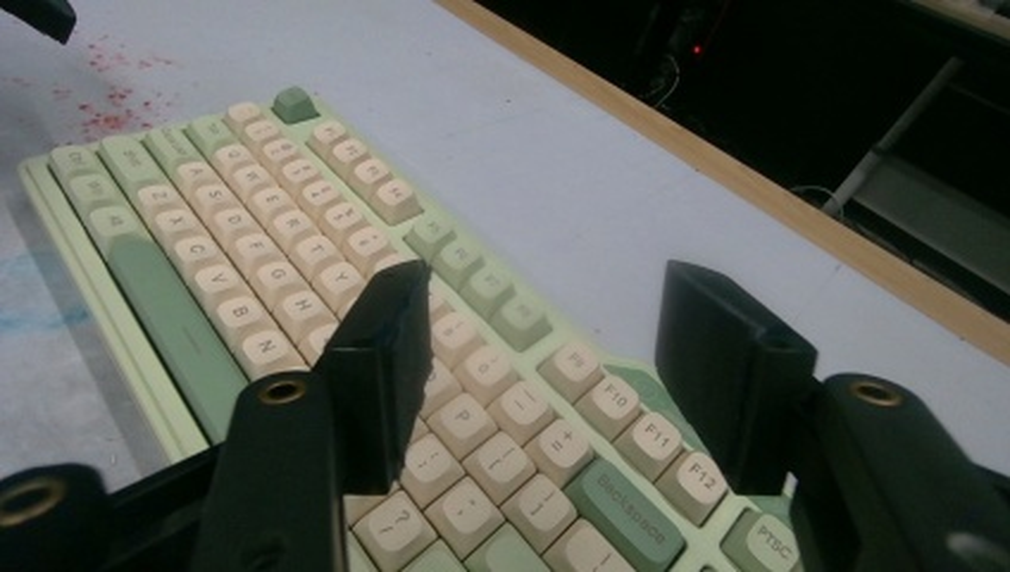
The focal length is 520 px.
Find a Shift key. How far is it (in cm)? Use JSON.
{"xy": [611, 504], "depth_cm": 16.0}
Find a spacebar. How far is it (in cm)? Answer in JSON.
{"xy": [198, 361], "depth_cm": 17.0}
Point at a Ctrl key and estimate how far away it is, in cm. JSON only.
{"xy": [758, 542], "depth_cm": 15.8}
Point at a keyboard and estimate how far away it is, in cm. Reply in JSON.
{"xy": [225, 218], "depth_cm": 21.5}
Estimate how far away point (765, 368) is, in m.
0.074
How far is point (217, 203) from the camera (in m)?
0.220
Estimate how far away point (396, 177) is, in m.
0.249
